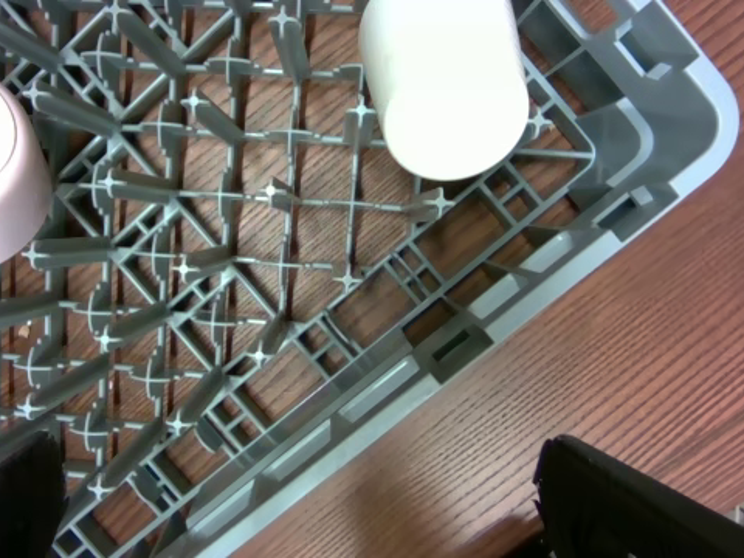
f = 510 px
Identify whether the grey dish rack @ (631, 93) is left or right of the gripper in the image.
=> right
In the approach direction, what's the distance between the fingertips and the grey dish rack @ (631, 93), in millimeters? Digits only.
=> 176
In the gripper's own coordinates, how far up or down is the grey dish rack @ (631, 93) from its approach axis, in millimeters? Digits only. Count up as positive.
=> 53
